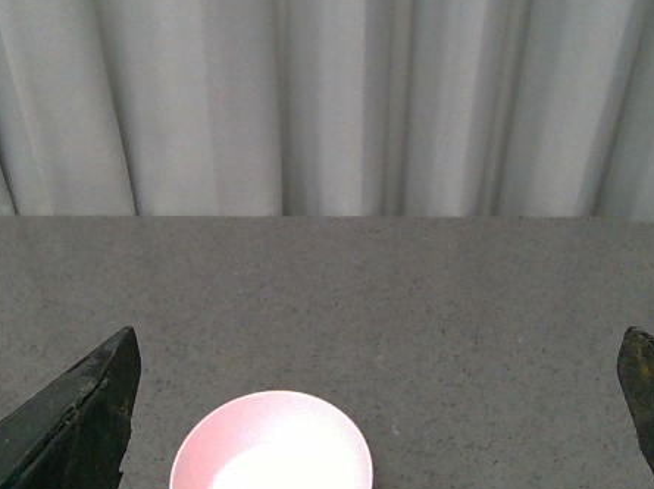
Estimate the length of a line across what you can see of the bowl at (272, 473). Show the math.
Real size ≈ 12.5 cm
Edge pixels: (171, 473), (374, 473)
Apparent size = 374 - 171 = 203 px
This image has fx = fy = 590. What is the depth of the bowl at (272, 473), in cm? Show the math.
Distance from the camera = focal length * real size / apparent size = 590 * 12.5 / 203 = 36.3 cm
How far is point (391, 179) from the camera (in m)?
0.711
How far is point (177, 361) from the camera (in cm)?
48.8
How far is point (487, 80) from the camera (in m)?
0.616
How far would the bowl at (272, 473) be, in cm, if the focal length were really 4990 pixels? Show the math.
Distance from the camera = focal length * real size / apparent size = 4990 * 12.5 / 203 = 307.3 cm
